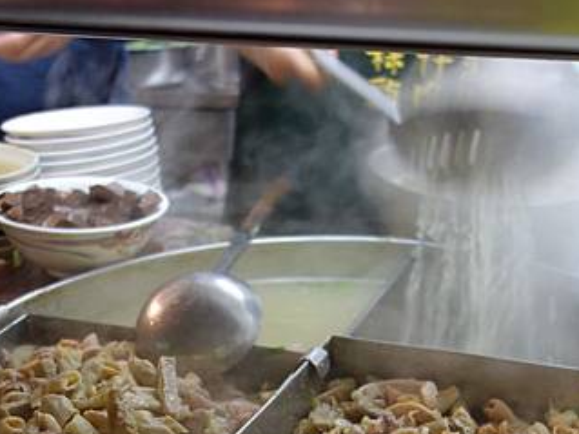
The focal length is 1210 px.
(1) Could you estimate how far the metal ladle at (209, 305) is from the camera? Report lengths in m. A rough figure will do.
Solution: 0.87 m
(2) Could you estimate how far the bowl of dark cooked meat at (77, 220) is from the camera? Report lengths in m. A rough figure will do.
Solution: 0.96 m
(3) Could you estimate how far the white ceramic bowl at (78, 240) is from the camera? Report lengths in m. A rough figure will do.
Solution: 0.94 m
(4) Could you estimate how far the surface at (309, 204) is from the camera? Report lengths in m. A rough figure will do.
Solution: 1.24 m
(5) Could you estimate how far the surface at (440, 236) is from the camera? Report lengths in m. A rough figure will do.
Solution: 0.96 m
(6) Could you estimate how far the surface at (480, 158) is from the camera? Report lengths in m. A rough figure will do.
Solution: 0.85 m
